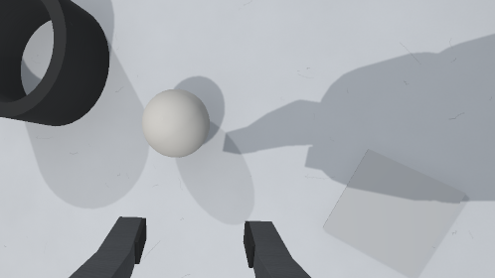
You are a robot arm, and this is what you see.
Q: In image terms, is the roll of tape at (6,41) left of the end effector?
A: yes
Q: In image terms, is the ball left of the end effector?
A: yes
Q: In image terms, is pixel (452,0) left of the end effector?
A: no
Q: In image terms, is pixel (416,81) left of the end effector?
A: no
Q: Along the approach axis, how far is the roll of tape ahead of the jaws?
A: 0.159 meters
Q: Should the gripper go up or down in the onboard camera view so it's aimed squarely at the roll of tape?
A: up
